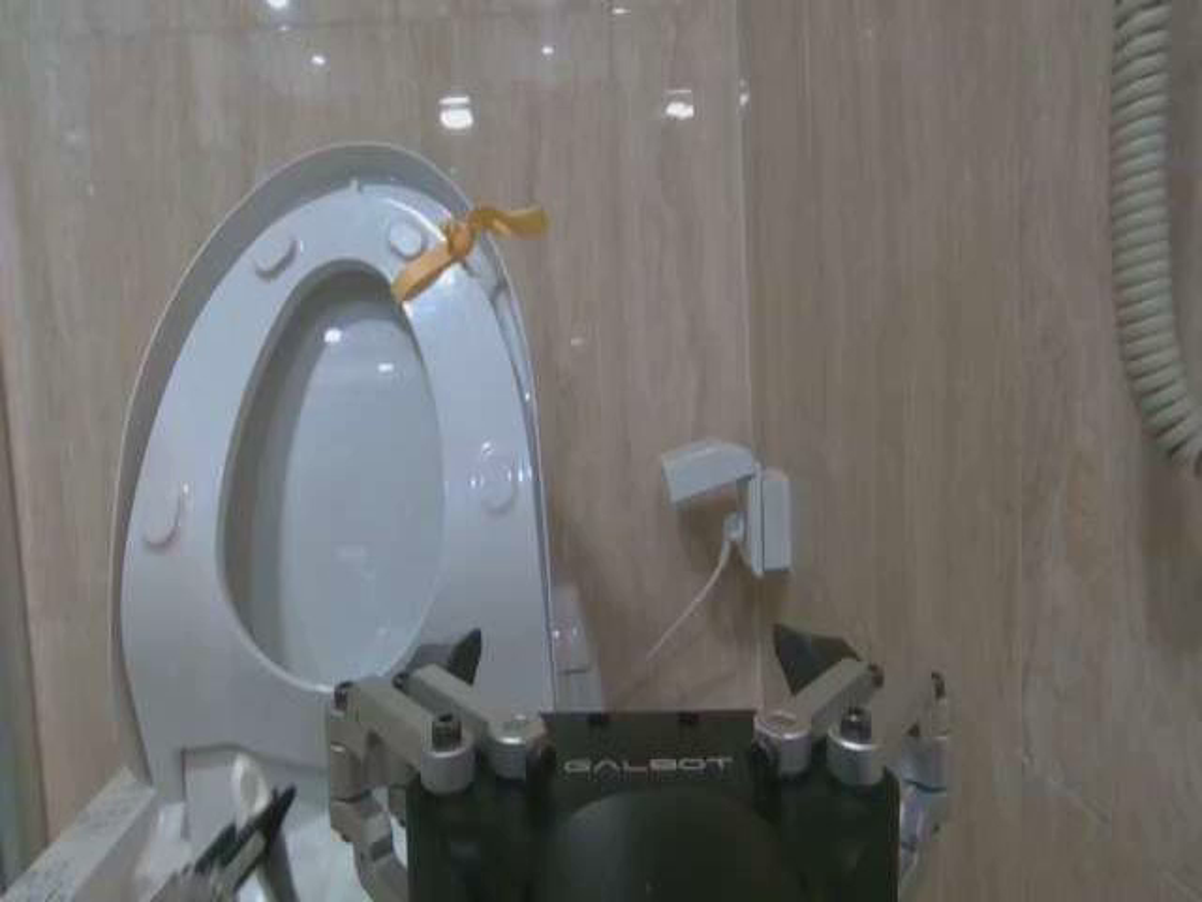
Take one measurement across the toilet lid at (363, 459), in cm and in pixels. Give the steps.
True size ~ 38.0 cm
Edges: (119, 476), (535, 448)
Size in the image = sqrt((535 - 119)**2 + (476 - 448)**2) = 417 px
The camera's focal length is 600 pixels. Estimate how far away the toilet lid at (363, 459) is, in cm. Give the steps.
Distance from the camera = focal length * true size / size in the image = 600 * 38.0 / 417 = 54.7 cm
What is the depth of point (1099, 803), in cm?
31.2
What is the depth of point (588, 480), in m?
0.836
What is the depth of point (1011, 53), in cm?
35.4
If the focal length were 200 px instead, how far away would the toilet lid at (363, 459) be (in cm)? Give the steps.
Distance from the camera = focal length * true size / size in the image = 200 * 38.0 / 417 = 18.2 cm
